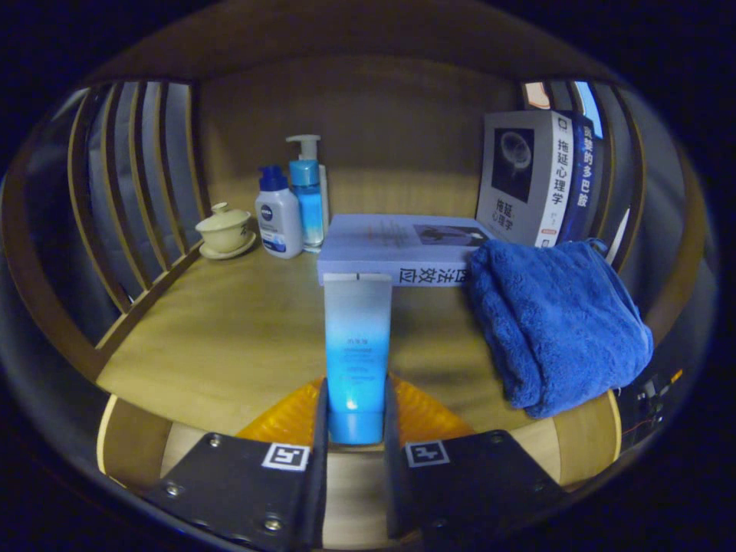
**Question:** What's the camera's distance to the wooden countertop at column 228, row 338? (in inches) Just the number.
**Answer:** 8

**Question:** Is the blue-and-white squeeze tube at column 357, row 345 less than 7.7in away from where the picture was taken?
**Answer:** Yep.

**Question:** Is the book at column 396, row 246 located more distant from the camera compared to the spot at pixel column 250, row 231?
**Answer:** Nope.

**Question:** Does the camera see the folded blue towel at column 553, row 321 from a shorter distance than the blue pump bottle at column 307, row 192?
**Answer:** Yep.

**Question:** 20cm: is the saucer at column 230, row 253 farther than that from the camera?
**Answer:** Yep.

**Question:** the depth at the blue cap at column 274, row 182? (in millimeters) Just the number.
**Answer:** 269

